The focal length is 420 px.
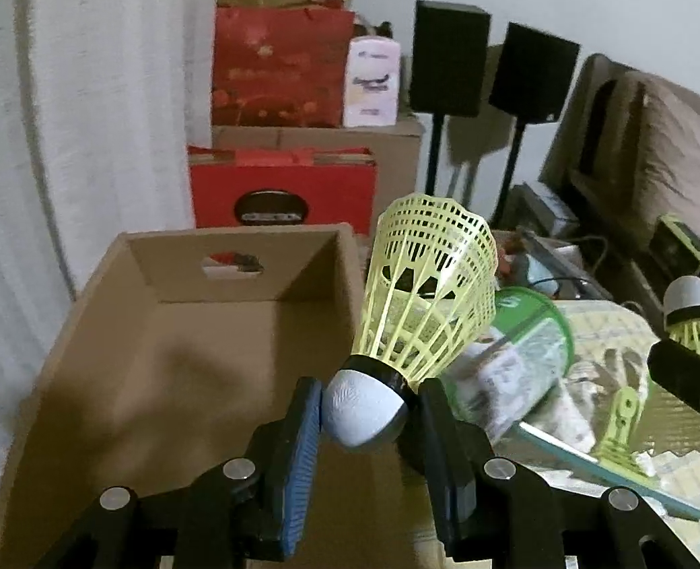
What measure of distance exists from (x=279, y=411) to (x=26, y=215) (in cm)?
27.6

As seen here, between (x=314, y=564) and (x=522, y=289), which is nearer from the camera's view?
(x=314, y=564)

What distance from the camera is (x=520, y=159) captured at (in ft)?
3.657

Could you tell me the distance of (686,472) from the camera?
27.3cm

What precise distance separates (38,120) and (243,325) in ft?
0.892

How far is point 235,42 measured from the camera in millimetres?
565

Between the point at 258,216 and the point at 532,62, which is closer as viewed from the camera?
the point at 258,216

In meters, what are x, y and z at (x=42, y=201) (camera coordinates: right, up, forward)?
(-0.266, 0.070, 0.280)

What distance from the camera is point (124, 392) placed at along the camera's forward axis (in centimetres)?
32.5

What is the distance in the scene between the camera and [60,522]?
19.3cm

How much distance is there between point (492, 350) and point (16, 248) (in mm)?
388

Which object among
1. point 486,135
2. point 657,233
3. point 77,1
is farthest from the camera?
point 486,135

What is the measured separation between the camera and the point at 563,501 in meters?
0.069

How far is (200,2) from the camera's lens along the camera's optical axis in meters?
0.481

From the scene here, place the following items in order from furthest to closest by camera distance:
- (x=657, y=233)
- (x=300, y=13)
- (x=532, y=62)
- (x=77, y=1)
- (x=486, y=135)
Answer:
(x=486, y=135), (x=532, y=62), (x=657, y=233), (x=300, y=13), (x=77, y=1)

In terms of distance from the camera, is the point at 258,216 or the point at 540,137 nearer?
the point at 258,216

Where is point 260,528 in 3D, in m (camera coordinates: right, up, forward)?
(-0.017, -0.045, 0.067)

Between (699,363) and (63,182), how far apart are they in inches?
15.93

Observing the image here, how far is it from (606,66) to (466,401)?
1.137 meters

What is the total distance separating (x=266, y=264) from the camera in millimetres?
400

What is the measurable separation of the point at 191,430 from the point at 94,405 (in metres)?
0.084

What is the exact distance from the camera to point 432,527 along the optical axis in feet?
0.834

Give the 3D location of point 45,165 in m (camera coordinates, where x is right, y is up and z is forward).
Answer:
(-0.237, 0.091, 0.248)
